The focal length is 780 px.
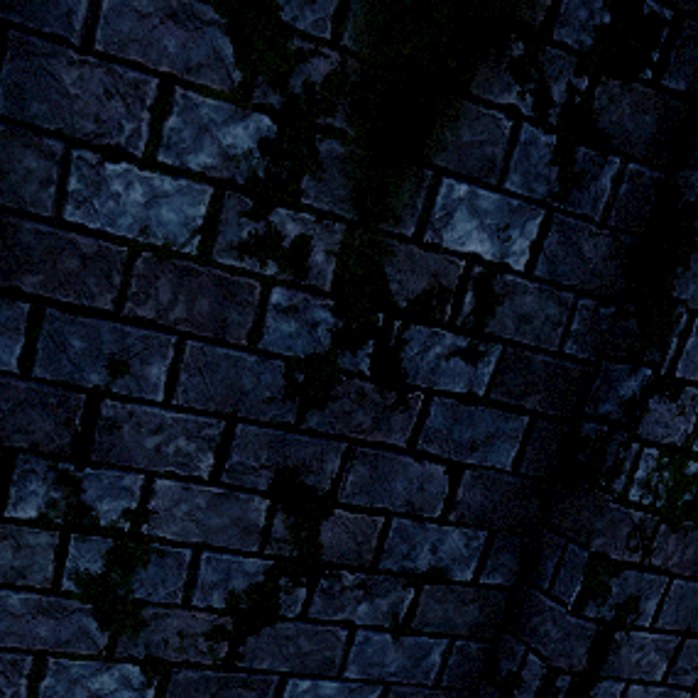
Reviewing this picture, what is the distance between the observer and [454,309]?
2373 millimetres

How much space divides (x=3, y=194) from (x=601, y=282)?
5.68ft

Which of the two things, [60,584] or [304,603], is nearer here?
[60,584]

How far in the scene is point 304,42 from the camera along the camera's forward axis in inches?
81.2

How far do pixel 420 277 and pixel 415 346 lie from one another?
19 cm

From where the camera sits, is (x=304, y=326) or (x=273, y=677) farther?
(x=273, y=677)

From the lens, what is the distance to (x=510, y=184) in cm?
238

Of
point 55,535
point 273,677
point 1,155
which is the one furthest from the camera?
point 273,677

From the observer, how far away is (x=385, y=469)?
7.78 ft

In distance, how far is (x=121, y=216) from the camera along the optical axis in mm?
1932

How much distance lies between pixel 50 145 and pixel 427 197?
1.00 metres

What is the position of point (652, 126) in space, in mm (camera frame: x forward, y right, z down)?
(2537, 831, -606)

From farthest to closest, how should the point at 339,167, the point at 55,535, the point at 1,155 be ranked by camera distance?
the point at 339,167 > the point at 55,535 > the point at 1,155

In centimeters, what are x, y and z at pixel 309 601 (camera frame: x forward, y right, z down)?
(234, -12, 78)

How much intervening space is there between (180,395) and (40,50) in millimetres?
875

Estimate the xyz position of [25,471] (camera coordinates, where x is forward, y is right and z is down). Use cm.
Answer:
(192, -85, 32)

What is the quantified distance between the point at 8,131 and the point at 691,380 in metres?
1.92

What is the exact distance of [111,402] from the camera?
6.52ft

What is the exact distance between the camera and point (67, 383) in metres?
1.93

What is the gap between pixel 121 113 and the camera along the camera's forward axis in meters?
1.90

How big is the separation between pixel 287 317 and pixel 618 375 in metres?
1.04

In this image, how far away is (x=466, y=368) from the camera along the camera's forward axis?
2.42 meters

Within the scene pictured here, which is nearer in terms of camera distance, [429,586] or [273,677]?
[273,677]
